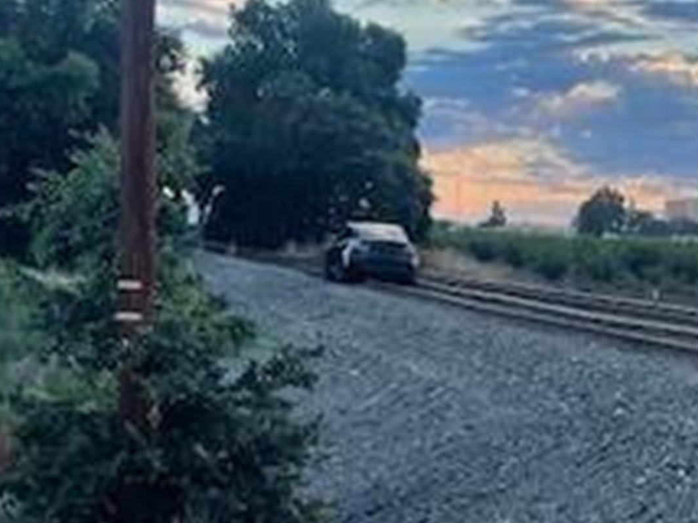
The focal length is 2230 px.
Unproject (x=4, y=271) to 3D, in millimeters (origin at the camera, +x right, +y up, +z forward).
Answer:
(-6265, -177, 40606)

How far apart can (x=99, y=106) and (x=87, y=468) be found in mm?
52109

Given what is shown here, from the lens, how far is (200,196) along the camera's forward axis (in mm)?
18867

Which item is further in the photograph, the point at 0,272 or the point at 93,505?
the point at 0,272

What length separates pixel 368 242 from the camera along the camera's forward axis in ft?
185

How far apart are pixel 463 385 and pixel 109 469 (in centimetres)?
1047

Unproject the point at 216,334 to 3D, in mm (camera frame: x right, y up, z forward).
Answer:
(-948, -524, 16005)

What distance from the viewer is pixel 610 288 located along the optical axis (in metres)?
72.1

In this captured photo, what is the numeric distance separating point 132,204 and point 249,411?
1694 mm

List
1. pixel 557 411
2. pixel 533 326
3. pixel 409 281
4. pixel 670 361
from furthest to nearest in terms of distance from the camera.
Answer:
1. pixel 409 281
2. pixel 533 326
3. pixel 670 361
4. pixel 557 411

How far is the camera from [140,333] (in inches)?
620

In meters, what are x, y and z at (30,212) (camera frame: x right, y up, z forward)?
(-2.51, 0.39, 17.62)

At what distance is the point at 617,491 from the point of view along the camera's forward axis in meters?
17.1

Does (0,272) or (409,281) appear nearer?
(0,272)

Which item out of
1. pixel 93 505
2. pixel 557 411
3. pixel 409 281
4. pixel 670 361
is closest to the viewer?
pixel 93 505

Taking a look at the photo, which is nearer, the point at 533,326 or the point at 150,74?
the point at 150,74

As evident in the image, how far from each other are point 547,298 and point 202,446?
33.2 metres

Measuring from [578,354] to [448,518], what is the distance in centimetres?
1051

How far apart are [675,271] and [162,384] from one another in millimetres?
60007

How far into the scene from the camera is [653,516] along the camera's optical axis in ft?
52.4

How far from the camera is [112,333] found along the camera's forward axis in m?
15.9

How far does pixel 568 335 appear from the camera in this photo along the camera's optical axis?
32615 millimetres

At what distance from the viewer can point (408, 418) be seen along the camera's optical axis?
23.8 metres
